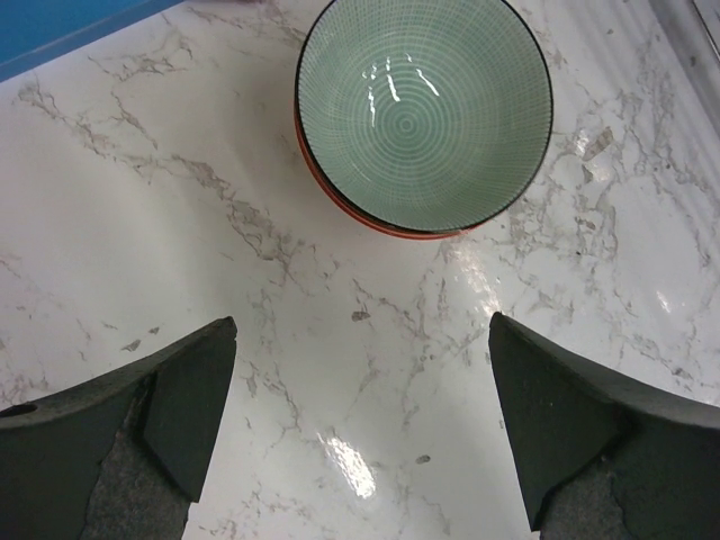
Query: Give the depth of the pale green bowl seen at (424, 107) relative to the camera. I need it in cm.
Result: Close to 22.9 cm.
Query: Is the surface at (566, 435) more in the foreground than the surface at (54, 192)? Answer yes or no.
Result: yes
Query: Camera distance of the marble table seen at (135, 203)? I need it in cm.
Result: The camera is 24.0 cm from the marble table seen at (135, 203).
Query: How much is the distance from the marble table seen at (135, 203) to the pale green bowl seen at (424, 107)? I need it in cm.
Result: Around 16.4 cm, point to point.
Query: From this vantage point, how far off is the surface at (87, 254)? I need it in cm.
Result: Roughly 23.7 cm.
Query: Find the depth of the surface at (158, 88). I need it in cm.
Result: That's 24.0 cm.
